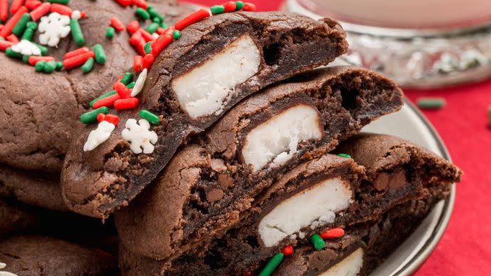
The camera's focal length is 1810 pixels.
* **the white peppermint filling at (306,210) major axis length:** 2.3 cm
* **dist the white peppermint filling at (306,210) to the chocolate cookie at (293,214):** 0.3 cm
